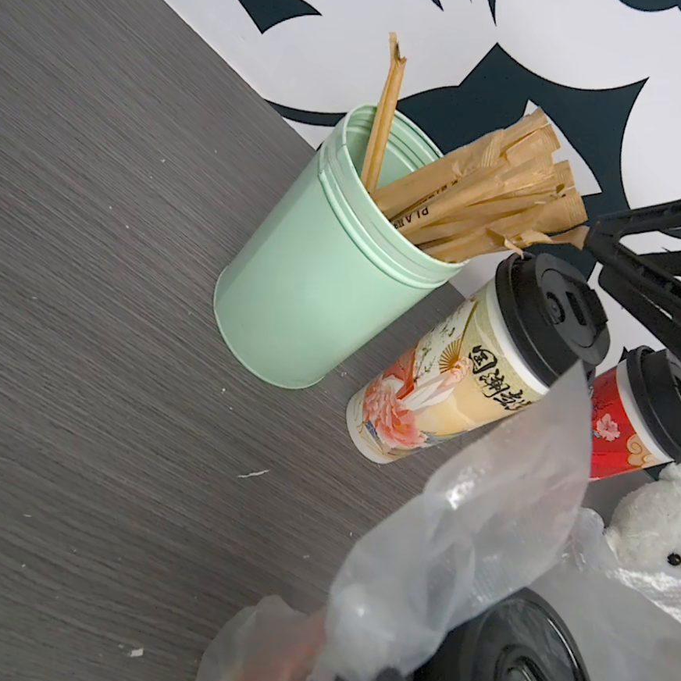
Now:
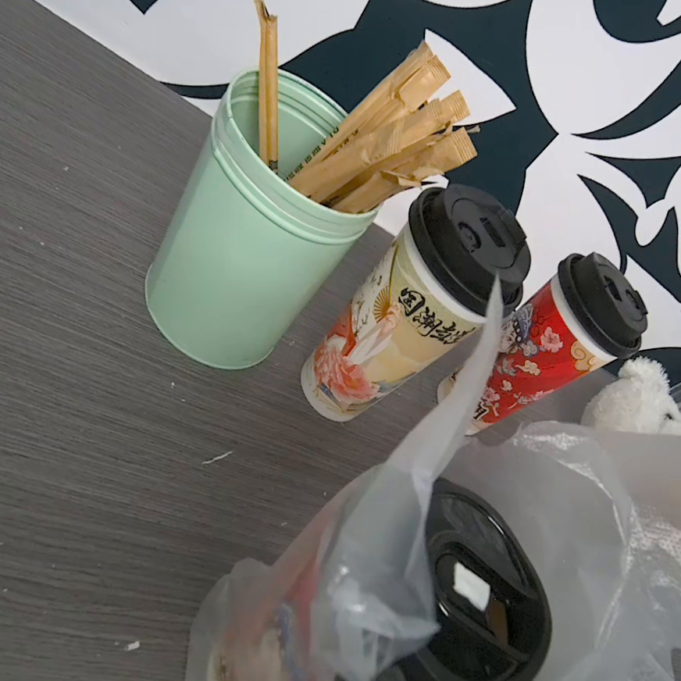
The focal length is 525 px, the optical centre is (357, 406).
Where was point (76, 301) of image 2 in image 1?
[147, 289]
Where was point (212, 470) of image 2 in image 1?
[245, 486]
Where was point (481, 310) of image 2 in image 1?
[550, 383]
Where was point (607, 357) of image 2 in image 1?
[664, 457]
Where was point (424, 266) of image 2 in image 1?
[503, 328]
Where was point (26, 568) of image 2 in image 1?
[48, 547]
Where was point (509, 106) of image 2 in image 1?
[596, 188]
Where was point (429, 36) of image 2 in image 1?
[532, 107]
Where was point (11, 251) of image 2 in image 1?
[97, 228]
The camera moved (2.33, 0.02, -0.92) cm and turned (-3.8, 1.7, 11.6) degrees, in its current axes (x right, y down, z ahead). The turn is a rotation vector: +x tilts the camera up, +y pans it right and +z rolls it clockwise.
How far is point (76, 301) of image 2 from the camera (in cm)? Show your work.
Same point in image 1: (147, 289)
Lens distortion: small, but non-square pixels can throw off triangulation
Depth ≈ 33.9 cm
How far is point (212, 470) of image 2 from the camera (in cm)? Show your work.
Same point in image 1: (245, 486)
Lens distortion: small
Without the rotation = (245, 486) rotated by (3.8, -1.7, -11.6) degrees = (245, 474)
Disparity in x = 245 - 212 = 33 px
Pixels from centre = 245 - 357 = -112 px
Depth = (focal length × move right - pixels from centre × move ahead) / disparity = (525 × 2.33 - (-112) × (-0.92)) / 33 = (1223.25 - 103.04) / 33 = 1120.21 / 33 = 33.9 cm
